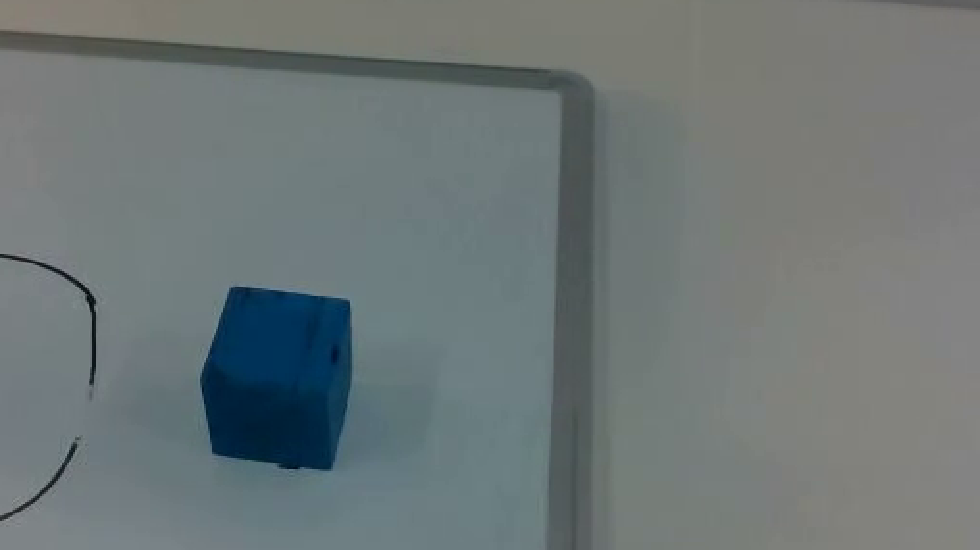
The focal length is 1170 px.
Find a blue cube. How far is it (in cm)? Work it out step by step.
Pixel: (280, 374)
Edge pixels: (265, 462), (288, 292)
Size in pixels = √((288 - 265)² + (462 - 292)²) = 172 px
Physical size ≈ 6.8 cm
Distance = focal length × physical size / size in pixels = 1170 × 6.8 / 172 = 46.3 cm
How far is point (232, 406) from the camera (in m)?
0.44
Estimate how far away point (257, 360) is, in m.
0.44
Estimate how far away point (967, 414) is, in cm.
49.0
